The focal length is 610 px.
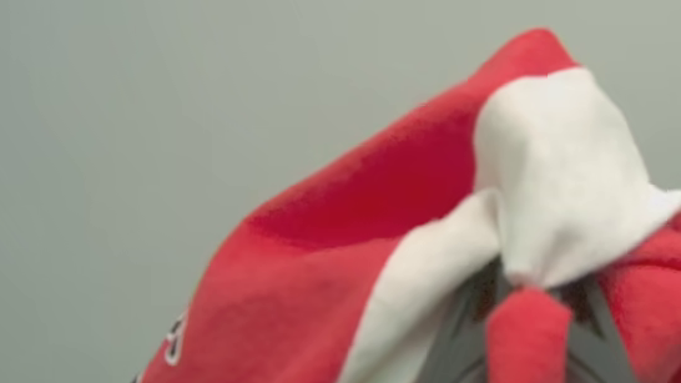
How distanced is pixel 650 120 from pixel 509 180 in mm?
687

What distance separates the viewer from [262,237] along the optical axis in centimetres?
11.2

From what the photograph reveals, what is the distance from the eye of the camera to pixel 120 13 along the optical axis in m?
0.524

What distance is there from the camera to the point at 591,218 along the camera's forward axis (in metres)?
0.081

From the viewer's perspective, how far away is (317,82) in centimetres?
57.7

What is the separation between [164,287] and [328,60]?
268 mm

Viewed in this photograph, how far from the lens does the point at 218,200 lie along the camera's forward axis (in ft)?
2.002

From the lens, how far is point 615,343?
74 mm

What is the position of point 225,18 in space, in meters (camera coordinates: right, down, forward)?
(-0.088, -0.140, 0.538)

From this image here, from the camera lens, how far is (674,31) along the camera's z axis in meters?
0.627

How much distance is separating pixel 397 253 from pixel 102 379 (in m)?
0.651

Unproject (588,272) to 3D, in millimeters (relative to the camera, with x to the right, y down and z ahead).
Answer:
(35, 12, 82)

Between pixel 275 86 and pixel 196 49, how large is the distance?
0.068 metres

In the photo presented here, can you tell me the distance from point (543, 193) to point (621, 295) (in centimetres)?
2.0

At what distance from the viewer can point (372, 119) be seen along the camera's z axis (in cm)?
60.1

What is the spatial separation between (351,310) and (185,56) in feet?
1.614

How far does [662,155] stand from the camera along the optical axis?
701mm

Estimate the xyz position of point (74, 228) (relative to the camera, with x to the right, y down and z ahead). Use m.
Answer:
(-0.221, 0.033, 0.596)
